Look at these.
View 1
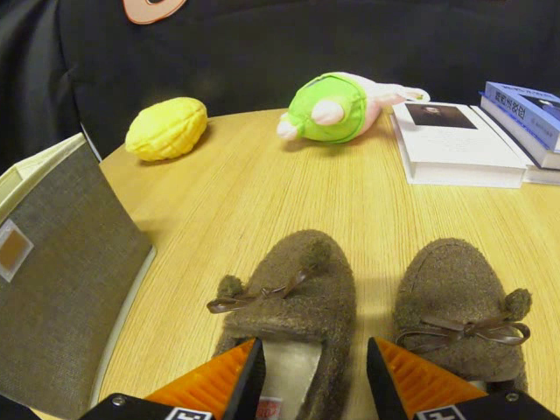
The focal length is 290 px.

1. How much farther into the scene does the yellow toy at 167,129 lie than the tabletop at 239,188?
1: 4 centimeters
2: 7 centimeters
2
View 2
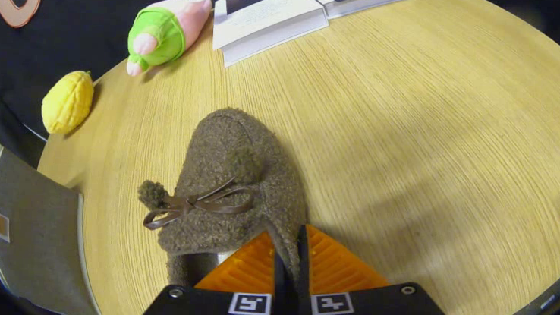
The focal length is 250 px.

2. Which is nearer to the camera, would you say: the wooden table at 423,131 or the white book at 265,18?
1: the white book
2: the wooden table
2
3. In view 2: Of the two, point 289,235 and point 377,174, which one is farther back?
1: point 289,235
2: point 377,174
2
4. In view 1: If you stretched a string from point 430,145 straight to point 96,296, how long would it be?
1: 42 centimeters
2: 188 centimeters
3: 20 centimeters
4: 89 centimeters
1
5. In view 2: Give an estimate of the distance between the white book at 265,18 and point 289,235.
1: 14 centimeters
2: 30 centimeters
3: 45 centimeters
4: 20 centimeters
2
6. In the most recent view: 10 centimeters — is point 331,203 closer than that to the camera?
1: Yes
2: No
2
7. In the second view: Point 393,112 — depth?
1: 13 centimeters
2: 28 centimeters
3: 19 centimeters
3
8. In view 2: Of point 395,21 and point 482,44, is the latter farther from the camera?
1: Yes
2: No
2
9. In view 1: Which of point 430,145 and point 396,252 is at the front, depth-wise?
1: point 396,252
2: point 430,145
1
